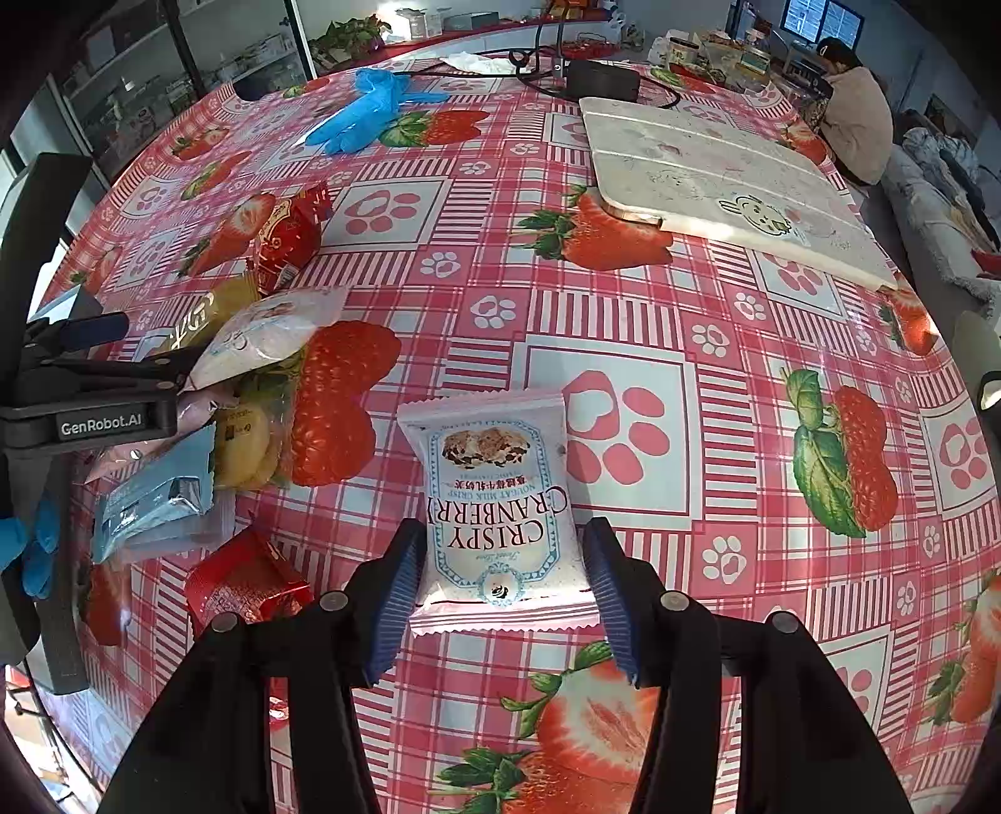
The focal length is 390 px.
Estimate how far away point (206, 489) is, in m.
0.103
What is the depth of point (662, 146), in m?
0.199
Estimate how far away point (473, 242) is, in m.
0.173
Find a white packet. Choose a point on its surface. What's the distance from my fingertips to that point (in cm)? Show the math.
Where the fingertips would meet: pixel (508, 534), depth ~ 12.9 cm
White packet: pixel (497, 501), depth ~ 11.0 cm
Forward = object depth - fingertip depth = 11.0 - 12.9 = -1.9 cm
Right of the fingertips ~ -0.3 cm
Down from the fingertips ~ -1.6 cm
Straight-line distance = sqrt(forward**2 + right**2 + down**2) = sqrt((-1.9)**2 + (-0.3)**2 + (-1.6)**2) = 2.5 cm
